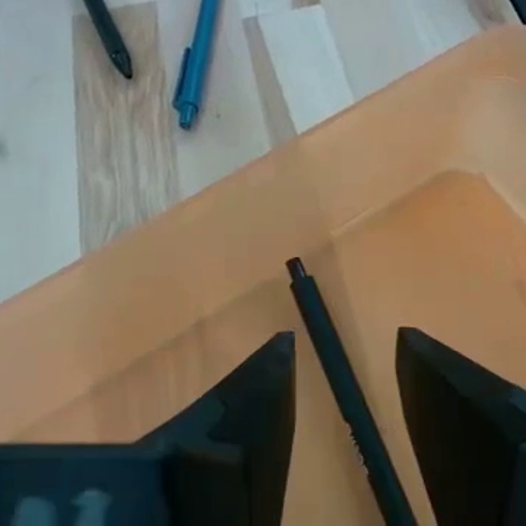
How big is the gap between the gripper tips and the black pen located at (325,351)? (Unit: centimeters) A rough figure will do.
7 cm
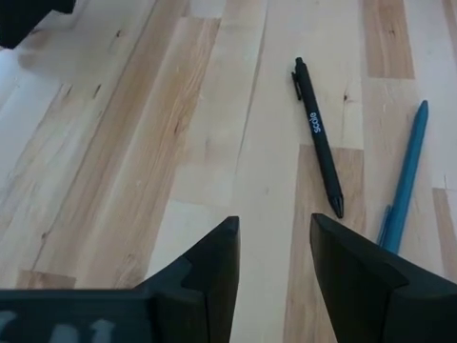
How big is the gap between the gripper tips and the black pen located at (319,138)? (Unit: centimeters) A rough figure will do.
13 cm
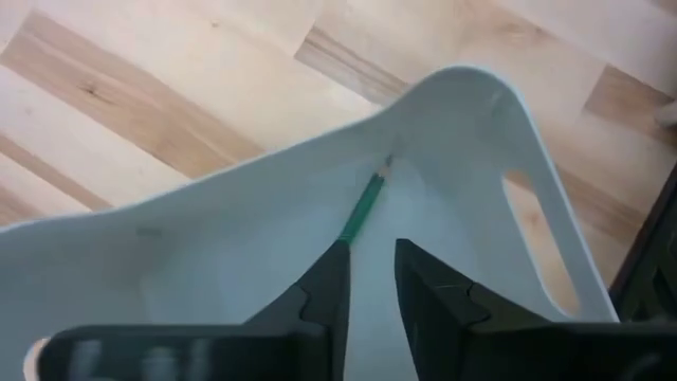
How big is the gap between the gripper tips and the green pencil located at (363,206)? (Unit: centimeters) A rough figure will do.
8 cm
